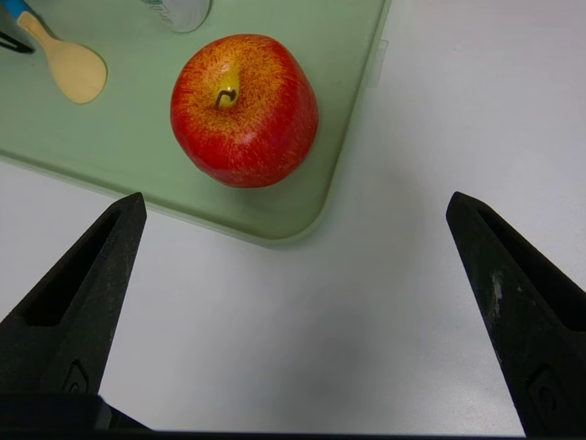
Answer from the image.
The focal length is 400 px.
Set the gripper width for the apple: how wide is it?

approx. 70 millimeters

